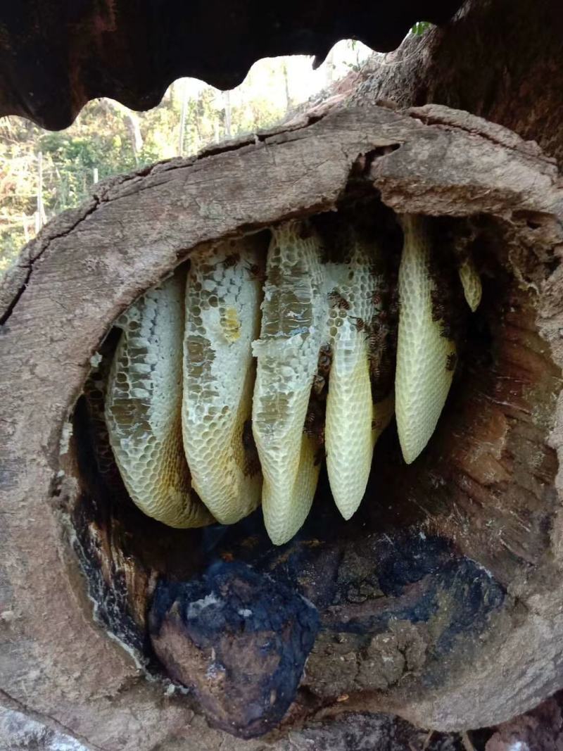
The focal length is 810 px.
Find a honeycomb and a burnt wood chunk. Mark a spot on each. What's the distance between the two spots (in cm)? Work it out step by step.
Honeycomb: pixel (281, 371), depth: about 37.8 cm
Burnt wood chunk: pixel (235, 643), depth: about 38.4 cm
Gap across the image: about 13.1 cm
Depth gap = 38.4 - 37.8 = 0.6 cm
Straight-line distance = sqrt(gap across the image^2 + depth gap^2) = sqrt(13.1^2 + 0.6^2) = 13.1 cm
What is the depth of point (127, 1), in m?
0.394
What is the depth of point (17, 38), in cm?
40.4
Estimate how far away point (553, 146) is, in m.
0.408
